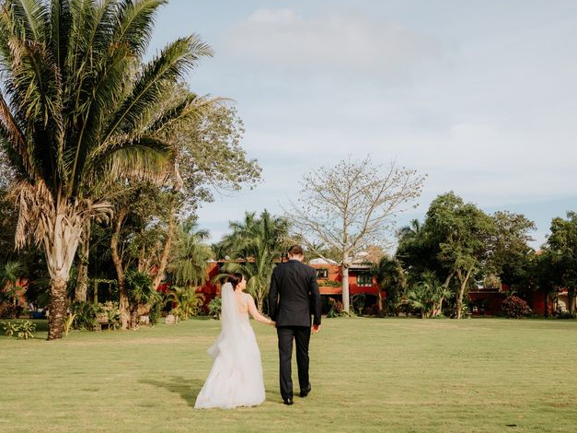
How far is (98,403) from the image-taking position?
27.1ft

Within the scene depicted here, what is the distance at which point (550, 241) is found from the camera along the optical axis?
4945 centimetres

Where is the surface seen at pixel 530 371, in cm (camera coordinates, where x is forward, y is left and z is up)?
(1189, -440, -282)

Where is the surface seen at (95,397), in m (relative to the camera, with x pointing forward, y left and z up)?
(8.79, 2.60, -2.43)

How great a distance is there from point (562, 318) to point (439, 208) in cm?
1218

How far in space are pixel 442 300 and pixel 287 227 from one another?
551 inches

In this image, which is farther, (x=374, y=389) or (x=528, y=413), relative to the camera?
(x=374, y=389)

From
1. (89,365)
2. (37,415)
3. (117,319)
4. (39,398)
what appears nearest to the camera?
(37,415)

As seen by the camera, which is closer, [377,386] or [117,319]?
[377,386]

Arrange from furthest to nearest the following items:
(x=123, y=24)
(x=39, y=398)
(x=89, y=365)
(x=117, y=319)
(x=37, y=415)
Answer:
(x=117, y=319) → (x=123, y=24) → (x=89, y=365) → (x=39, y=398) → (x=37, y=415)

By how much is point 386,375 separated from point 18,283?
4511cm

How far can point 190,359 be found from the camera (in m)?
14.3

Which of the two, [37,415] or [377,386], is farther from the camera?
[377,386]

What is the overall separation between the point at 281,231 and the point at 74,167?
36.2 metres

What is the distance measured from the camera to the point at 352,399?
8.58 m

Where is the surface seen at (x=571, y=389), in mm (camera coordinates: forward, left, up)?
(9590, -4147, -2533)

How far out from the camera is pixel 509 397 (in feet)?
28.7

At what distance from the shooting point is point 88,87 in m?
20.3

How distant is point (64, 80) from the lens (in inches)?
806

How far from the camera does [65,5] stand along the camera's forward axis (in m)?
20.2

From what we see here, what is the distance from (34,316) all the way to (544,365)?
5018 centimetres

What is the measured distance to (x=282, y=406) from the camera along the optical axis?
7.99 m

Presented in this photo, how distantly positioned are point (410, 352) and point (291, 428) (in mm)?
10259
